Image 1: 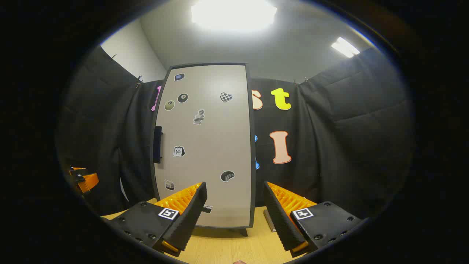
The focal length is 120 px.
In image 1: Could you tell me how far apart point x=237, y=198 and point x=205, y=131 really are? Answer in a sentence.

From point x=237, y=198 to point x=205, y=131 it is 28.4 cm.

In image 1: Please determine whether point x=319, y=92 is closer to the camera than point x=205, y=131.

No

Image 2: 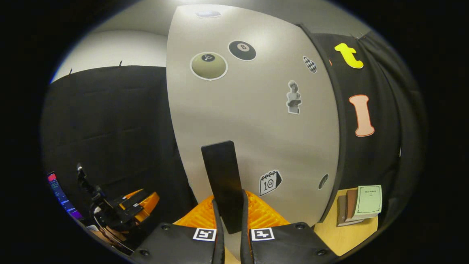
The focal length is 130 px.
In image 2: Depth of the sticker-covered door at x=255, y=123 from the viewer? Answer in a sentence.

As far as I can tell, the sticker-covered door at x=255, y=123 is 17.6 cm from the camera.

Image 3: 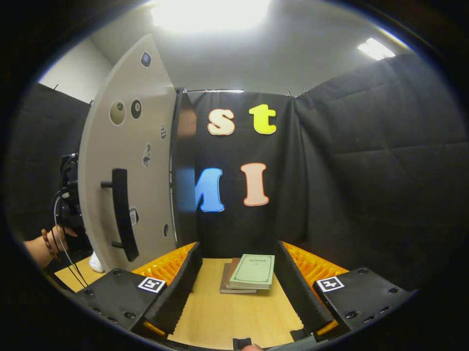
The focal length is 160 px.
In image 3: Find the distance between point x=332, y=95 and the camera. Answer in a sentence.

The camera is separated from point x=332, y=95 by 66.0 cm.

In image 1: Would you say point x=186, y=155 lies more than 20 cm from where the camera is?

Yes

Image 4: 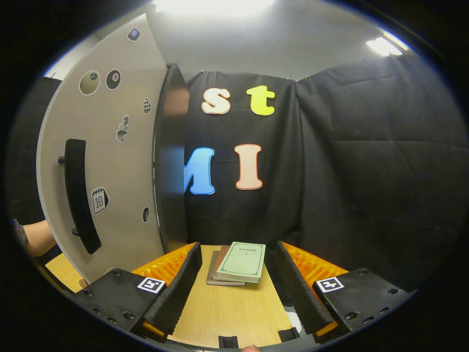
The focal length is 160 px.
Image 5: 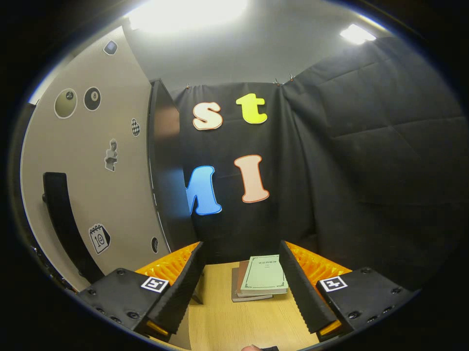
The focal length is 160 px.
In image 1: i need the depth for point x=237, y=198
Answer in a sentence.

Measured from the camera, point x=237, y=198 is 34.5 cm away.

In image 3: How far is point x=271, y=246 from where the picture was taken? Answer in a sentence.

Looking through the camera, point x=271, y=246 is about 92.3 cm away.

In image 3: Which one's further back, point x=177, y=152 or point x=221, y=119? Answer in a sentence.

Of point x=177, y=152 and point x=221, y=119, the more distant from the viewpoint is point x=221, y=119.

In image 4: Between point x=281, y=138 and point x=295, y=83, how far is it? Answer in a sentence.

The vector from point x=295, y=83 to point x=281, y=138 has a length of 54.7 cm.

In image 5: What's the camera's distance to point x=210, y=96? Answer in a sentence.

The camera's distance to point x=210, y=96 comes out to 94.3 cm.

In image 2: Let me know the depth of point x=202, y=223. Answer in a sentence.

Measured from the camera, point x=202, y=223 is 7.5 cm away.

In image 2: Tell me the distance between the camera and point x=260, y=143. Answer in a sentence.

As far as I can tell, point x=260, y=143 is 17.9 cm from the camera.

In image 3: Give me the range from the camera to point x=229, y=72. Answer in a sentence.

The distance from the camera to point x=229, y=72 is 109.4 cm.

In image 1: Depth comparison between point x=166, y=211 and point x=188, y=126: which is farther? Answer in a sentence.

Checking point x=166, y=211 against point x=188, y=126, the farther from the camera turns out to be point x=188, y=126.

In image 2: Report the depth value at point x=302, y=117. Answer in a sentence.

Measured from the camera, point x=302, y=117 is 22.1 cm away.

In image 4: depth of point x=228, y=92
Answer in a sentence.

The camera's distance to point x=228, y=92 comes out to 92.0 cm.

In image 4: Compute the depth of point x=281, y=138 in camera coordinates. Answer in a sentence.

From where the picture was taken, point x=281, y=138 is about 94.1 cm away.

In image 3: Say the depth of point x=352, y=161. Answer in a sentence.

Point x=352, y=161 is at a depth of 55.7 cm.

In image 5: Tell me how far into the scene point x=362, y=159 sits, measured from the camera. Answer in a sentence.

The distance between the lens and point x=362, y=159 is 46.5 cm.

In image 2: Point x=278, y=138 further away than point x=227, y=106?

Yes

